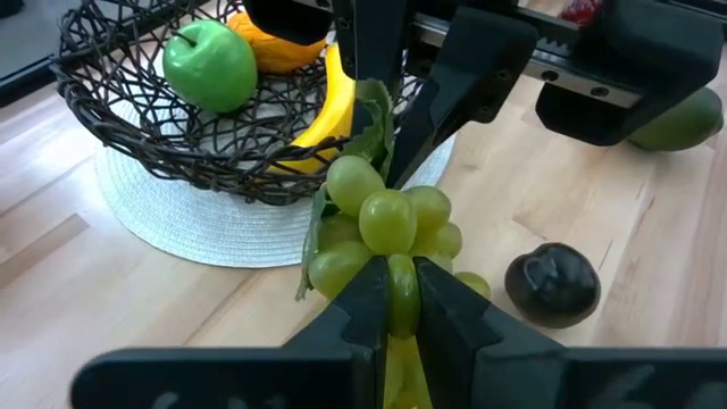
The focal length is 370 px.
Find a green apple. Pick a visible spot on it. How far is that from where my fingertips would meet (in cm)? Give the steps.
Where the fingertips would meet: at (400, 272), depth ≈ 11.0 cm
Green apple: at (208, 60), depth ≈ 31.6 cm
Ahead = object depth − fingertip depth = 31.6 − 11.0 = 20.6 cm
Right of the fingertips ≈ -14.7 cm
Down from the fingertips ≈ -14.6 cm
Straight-line distance = √(ahead² + right² + down²) = √(20.6² + (-14.7)² + (-14.6)²) = 29.2 cm
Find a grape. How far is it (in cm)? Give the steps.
Position in the image: (354, 181)
Opposite edges: (333, 201), (369, 165)
Size in the image = √((369 − 333)² + (201 − 165)²) = 51 px
Real size ≈ 1.7 cm
Distance from the camera = focal length × real size / size in the image = 370 × 1.7 / 51 = 12.3 cm
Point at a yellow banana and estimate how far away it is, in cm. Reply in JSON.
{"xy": [332, 123], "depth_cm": 30.9}
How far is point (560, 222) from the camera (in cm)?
31.4
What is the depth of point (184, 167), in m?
0.234
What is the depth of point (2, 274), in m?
0.281
